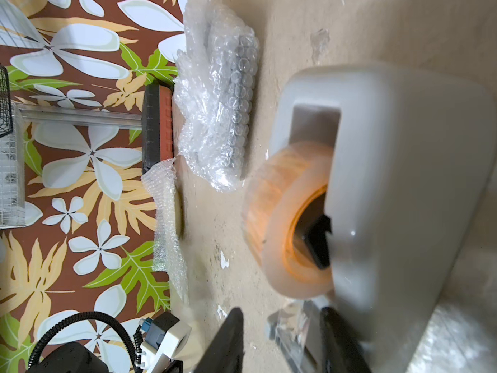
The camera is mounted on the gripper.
fingertip move to the bubble wrap near (216,65): 5.2 centimeters left / 8.1 centimeters up / 14.5 centimeters forward.
